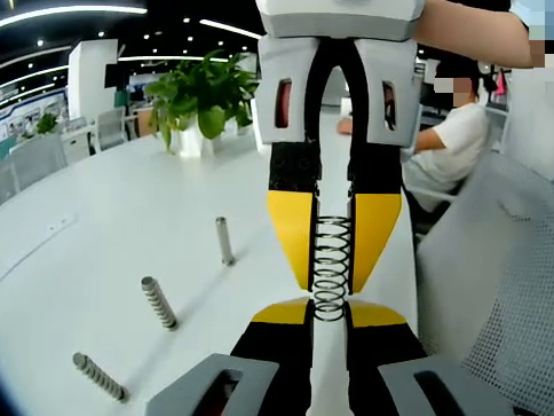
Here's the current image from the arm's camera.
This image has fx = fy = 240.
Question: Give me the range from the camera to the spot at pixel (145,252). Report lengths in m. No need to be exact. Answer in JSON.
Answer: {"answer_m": 0.29}

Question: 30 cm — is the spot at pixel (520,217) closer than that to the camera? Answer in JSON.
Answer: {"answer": true}

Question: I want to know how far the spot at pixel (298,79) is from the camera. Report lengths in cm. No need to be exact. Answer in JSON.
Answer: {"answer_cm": 10}

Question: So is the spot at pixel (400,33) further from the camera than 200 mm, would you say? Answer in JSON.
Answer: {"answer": false}

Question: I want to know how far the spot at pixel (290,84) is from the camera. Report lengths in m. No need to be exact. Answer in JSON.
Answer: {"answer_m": 0.11}

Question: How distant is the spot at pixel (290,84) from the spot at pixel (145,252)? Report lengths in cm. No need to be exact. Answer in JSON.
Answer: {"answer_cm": 29}

